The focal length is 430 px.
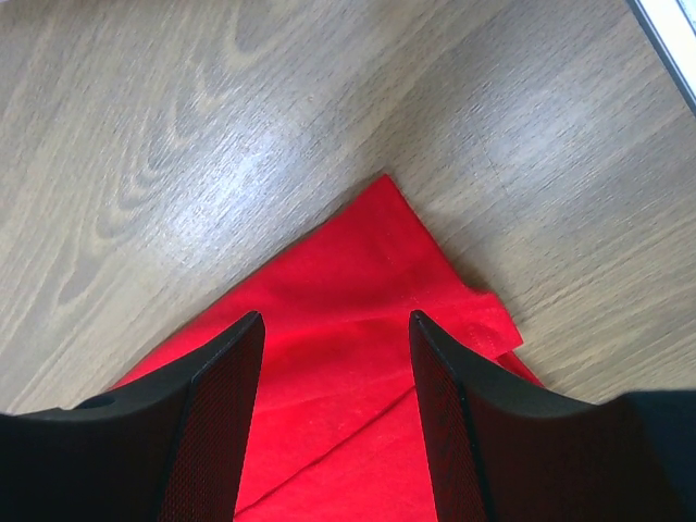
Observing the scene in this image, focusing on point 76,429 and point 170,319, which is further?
point 170,319

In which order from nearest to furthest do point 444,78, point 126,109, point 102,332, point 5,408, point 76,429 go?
point 76,429 < point 444,78 < point 126,109 < point 102,332 < point 5,408

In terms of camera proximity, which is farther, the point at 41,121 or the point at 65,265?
the point at 65,265

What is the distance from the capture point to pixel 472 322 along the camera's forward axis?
20.2cm

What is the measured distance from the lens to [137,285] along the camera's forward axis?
0.223 meters

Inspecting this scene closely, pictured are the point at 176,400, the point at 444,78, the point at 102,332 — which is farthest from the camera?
the point at 102,332

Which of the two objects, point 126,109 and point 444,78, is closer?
point 444,78

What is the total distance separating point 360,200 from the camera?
183mm

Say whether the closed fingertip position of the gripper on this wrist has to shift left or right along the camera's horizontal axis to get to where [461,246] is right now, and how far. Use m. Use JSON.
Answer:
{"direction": "right", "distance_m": 0.055}

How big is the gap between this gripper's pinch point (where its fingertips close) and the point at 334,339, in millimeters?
67

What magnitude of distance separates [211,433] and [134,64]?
0.490 feet

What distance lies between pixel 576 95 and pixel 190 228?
0.563 feet

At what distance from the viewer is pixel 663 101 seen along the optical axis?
15.2 centimetres

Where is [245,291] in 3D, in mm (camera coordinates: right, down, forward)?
(-53, 14, 213)

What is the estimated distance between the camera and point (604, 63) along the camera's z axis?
14.9 cm

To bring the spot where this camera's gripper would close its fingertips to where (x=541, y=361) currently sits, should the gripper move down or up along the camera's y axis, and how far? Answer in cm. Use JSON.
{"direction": "down", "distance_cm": 3.0}

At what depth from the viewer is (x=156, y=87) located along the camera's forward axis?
0.172 metres

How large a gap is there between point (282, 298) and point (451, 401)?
0.136 m

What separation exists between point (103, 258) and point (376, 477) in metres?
0.210

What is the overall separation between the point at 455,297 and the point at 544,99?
88 mm

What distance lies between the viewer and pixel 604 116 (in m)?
0.157

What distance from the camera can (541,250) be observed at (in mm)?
186

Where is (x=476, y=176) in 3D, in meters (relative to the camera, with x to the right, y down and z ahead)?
(0.051, -0.035, 0.174)

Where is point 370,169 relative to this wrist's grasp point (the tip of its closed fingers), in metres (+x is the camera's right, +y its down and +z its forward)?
(0.014, -0.059, 0.028)

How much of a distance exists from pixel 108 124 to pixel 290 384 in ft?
0.483

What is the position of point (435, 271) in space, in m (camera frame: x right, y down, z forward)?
(0.038, 0.004, 0.192)

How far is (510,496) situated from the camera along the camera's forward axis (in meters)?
0.061
